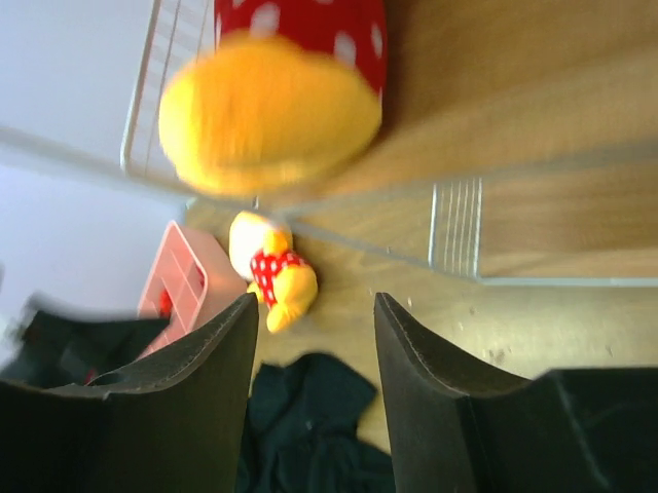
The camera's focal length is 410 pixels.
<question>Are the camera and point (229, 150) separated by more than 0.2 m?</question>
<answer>No</answer>
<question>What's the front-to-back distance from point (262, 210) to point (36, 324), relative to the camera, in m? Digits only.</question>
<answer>0.132</answer>
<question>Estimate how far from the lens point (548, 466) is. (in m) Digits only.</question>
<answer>0.036</answer>
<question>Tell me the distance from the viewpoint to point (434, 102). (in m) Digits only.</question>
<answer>0.133</answer>
